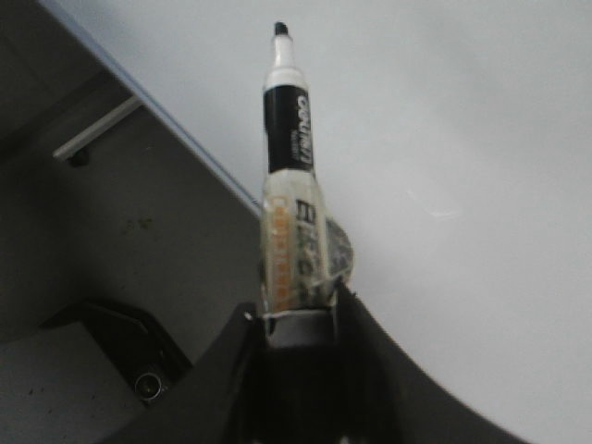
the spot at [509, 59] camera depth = 0.282 metres
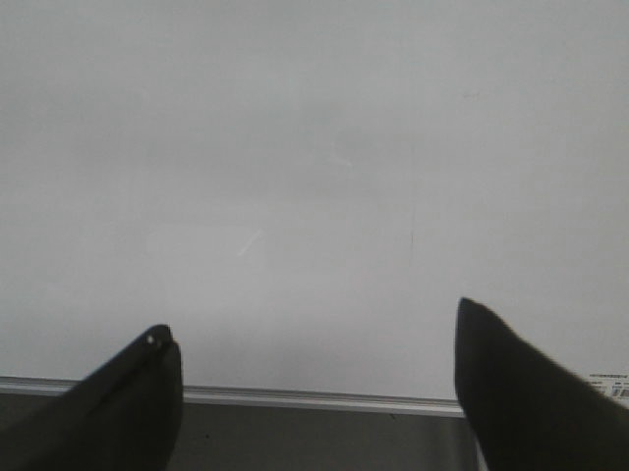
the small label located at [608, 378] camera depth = 0.376 metres
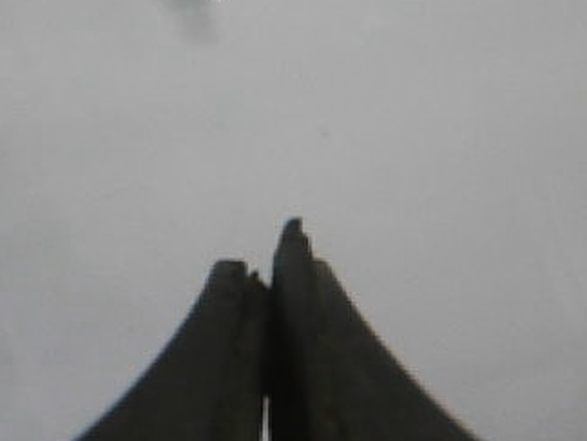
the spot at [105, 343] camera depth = 0.426 metres
